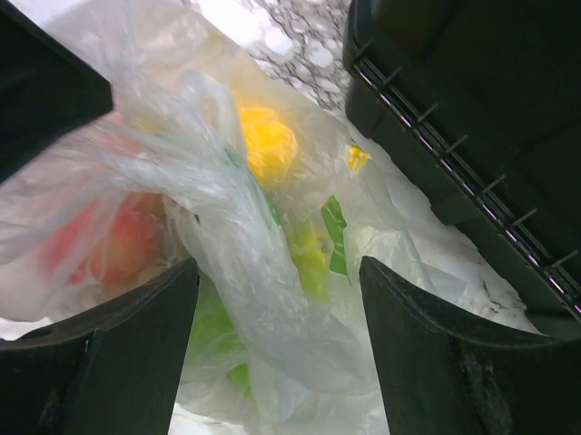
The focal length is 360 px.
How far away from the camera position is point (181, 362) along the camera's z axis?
0.415 ft

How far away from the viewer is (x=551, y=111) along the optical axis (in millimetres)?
160

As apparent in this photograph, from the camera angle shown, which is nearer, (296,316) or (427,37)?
(296,316)

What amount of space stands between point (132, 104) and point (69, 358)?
0.376 feet

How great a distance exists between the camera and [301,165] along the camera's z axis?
19.9 cm

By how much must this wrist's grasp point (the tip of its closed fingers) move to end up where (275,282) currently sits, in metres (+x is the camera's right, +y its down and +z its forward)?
(-0.001, 0.006, -0.005)

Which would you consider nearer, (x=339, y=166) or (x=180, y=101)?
(x=180, y=101)

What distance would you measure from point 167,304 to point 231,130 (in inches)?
3.81

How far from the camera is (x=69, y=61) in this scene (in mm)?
116

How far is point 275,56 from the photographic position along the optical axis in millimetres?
341

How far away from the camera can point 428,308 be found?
9.0 cm

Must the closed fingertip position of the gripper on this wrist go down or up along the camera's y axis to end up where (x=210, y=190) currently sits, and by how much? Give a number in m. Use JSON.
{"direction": "up", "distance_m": 0.031}

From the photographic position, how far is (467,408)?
63 millimetres

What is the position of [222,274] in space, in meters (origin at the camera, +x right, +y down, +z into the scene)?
(-0.028, 0.022, 0.143)

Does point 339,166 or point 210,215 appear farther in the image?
point 339,166

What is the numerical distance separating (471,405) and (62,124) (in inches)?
5.66

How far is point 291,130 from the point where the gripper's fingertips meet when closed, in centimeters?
8.9

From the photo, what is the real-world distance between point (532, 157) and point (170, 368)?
192 millimetres

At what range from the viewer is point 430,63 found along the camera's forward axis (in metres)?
0.20

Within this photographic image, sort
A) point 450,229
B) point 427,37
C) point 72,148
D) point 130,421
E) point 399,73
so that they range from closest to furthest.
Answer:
point 130,421
point 72,148
point 427,37
point 399,73
point 450,229

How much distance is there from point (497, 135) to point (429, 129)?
0.123 feet

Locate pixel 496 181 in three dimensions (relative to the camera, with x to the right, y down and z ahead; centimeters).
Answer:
(11.4, -2.1, 19.8)

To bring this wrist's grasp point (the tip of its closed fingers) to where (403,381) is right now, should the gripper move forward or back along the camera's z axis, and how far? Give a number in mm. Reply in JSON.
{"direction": "back", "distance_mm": 55}

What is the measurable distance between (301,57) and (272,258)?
0.26 m

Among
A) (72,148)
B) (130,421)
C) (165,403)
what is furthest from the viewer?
(72,148)

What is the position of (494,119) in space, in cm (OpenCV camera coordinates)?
(10.6, -5.3, 18.6)

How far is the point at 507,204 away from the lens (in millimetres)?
203
